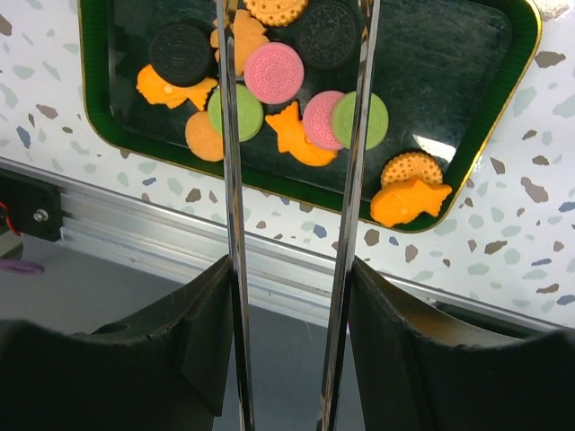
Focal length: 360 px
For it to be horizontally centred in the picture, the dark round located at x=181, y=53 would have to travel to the right.
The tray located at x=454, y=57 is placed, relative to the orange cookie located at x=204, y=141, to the right in this shot.
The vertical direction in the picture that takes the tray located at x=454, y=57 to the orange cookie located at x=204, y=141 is down.
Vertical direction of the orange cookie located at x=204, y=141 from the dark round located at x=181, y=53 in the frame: down
